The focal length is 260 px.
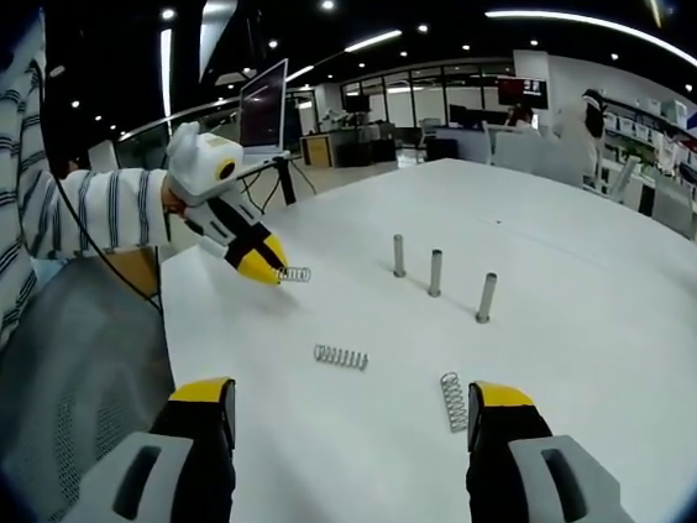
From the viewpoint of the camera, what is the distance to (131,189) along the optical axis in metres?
0.227

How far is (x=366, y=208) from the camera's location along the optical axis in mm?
597

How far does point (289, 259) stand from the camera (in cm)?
43.1

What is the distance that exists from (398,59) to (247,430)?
6.752m

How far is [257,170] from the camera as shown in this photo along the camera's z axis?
21.50 inches

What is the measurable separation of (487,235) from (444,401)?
0.331 meters

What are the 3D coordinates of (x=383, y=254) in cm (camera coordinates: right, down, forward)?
(5.5, -1.2, 40.6)

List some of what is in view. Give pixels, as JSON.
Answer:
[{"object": "striped sleeve", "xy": [103, 216]}]

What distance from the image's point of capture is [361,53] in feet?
15.373

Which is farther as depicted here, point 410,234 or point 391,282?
point 410,234

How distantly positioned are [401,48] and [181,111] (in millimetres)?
5244

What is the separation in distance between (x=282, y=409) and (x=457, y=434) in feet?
0.485

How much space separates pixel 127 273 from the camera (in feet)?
4.913

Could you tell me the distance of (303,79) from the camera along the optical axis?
5293mm

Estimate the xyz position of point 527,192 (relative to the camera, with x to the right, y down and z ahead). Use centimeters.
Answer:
(53.0, -21.1, 63.0)

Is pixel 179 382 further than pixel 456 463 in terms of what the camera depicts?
Yes

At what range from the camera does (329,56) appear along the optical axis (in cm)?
447.8
